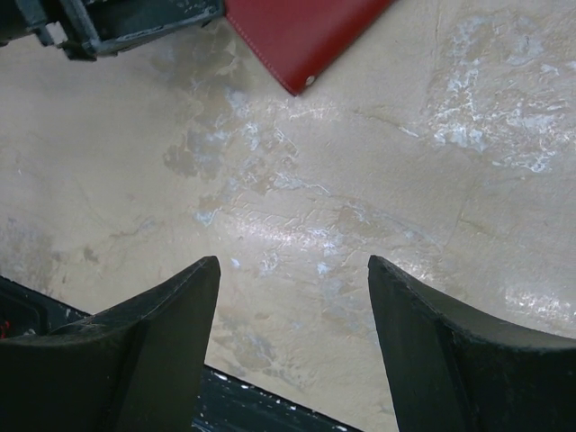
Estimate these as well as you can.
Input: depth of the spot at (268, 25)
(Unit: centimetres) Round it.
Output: 23
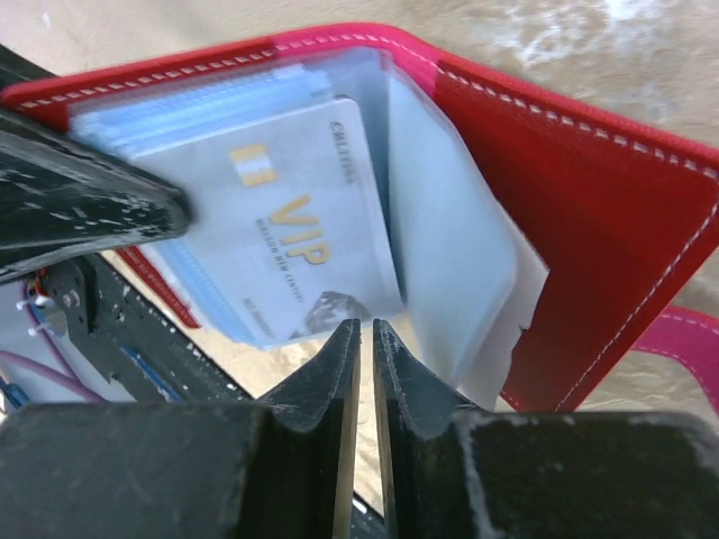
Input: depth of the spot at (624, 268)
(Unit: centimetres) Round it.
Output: 10
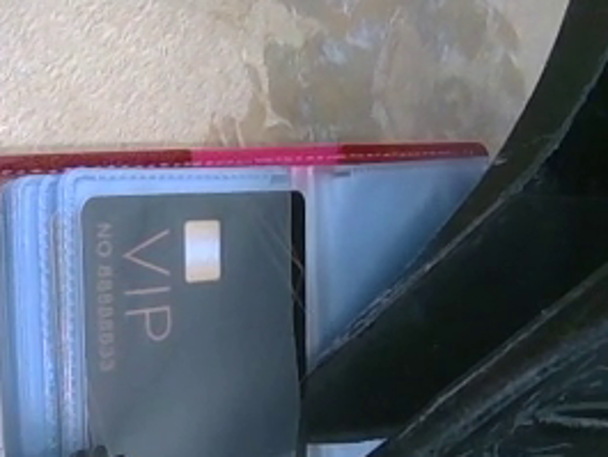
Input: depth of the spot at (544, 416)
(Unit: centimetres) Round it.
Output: 16
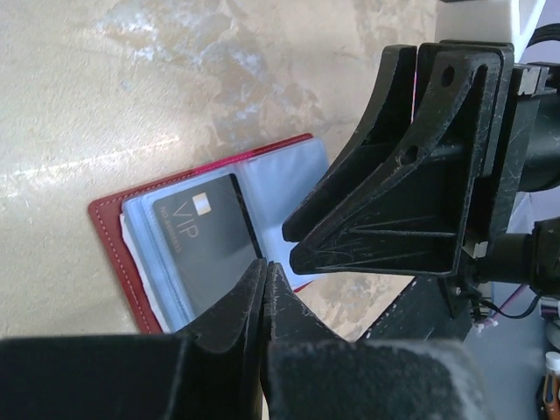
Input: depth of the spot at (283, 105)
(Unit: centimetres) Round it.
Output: 25
